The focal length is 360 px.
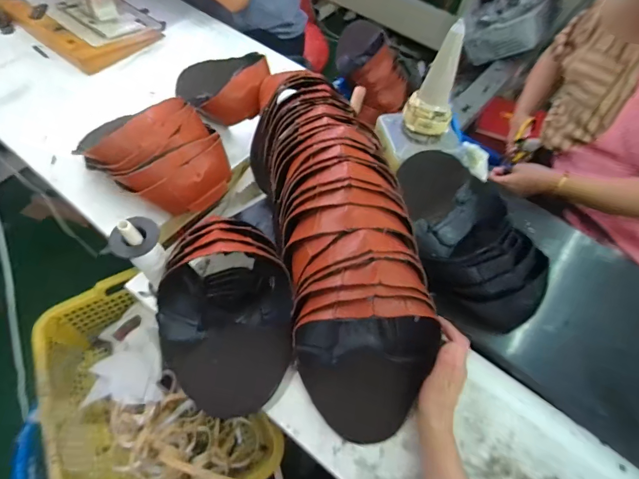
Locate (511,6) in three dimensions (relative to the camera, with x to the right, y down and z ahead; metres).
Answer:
(0.848, -1.030, 1.605)

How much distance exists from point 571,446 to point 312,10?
2402 millimetres

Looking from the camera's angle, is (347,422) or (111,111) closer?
(347,422)

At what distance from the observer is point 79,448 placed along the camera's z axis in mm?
751

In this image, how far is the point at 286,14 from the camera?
41.58 inches

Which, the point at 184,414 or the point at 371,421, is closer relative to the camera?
the point at 371,421

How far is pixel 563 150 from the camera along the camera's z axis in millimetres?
877

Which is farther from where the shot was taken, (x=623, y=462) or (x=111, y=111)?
(x=111, y=111)

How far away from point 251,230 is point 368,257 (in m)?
0.181

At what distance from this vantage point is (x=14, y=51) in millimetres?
810

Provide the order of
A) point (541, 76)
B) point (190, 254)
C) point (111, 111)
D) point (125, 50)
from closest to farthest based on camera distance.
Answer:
1. point (190, 254)
2. point (111, 111)
3. point (125, 50)
4. point (541, 76)

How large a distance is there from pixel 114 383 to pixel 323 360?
516mm

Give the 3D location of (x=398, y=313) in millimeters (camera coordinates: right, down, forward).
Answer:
(94, 87, 428)

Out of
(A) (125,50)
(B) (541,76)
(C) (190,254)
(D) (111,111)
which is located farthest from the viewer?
(B) (541,76)

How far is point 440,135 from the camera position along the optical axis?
1.864 feet

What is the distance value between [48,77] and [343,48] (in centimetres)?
94.7

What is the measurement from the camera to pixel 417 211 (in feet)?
1.894

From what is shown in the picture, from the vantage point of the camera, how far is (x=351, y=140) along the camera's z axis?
0.503 m

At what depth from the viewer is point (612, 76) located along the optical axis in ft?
2.518

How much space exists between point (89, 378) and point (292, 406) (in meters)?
0.572

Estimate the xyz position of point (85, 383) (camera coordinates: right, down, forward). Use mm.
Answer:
(-516, 318, 800)

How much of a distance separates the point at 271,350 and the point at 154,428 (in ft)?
1.233

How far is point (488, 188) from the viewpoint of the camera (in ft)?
1.992
